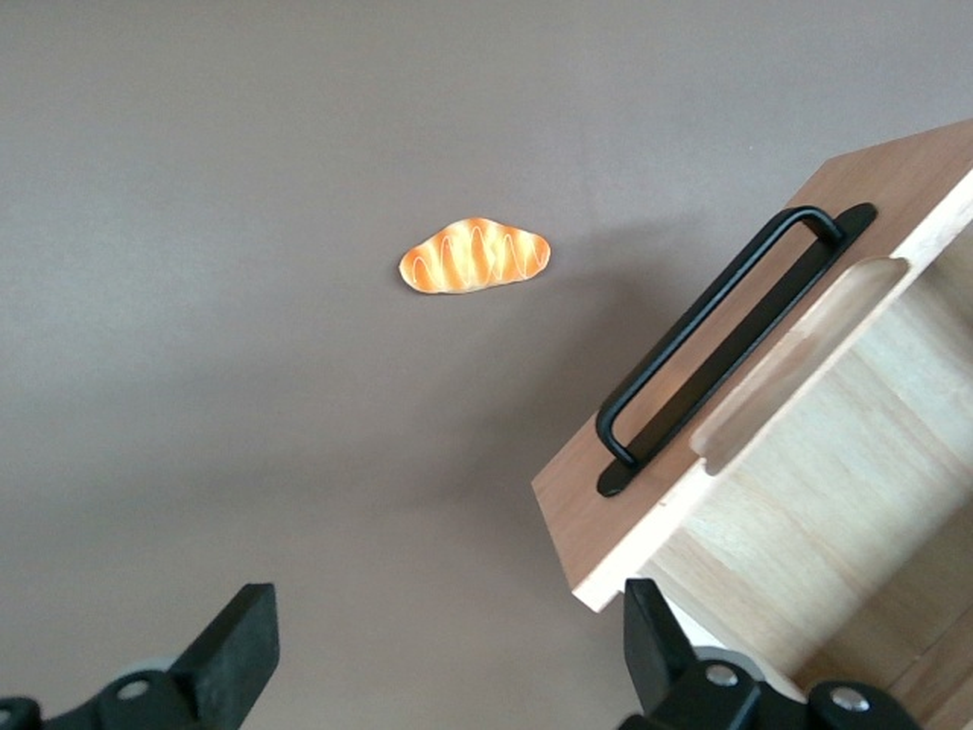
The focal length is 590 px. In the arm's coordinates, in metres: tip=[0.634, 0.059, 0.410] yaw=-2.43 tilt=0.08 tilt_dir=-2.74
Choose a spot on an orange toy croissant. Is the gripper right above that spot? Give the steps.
Orange toy croissant: at (475, 259)
Spot straight below the gripper: (443, 348)
Offset right in the picture: about 0.031 m
Offset up in the picture: about 0.083 m
Picture right, in the arm's axes = (cos(yaw), sin(yaw)) = (cos(-2.43), sin(-2.43)) = (-0.757, -0.653)
Picture up, in the arm's axes = (-sin(yaw), cos(yaw)) = (0.653, -0.757)
Move = offset right * picture right + offset up * picture up = 0.031 * (-0.757, -0.653) + 0.083 * (0.653, -0.757) = (0.031, -0.083) m
New position = tip + move = (0.634, 0.059) + (0.031, -0.083) = (0.665, -0.024) m
Distance to move = sqrt(0.031^2 + (-0.083)^2) = 0.089 m
Lined up (within 0.02 m)? 0.089 >= 0.02, so no
